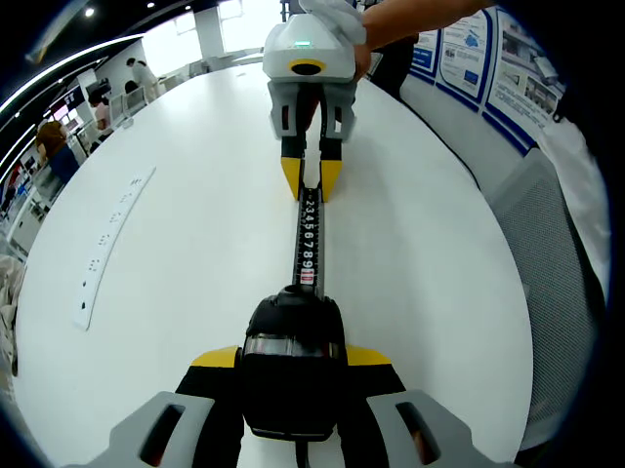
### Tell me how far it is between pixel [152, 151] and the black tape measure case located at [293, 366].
48.7 centimetres

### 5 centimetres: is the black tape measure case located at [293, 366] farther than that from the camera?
yes

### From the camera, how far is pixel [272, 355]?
7.6 centimetres

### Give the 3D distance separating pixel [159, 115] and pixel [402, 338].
89.7 centimetres

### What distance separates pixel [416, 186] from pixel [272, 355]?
26.9 centimetres

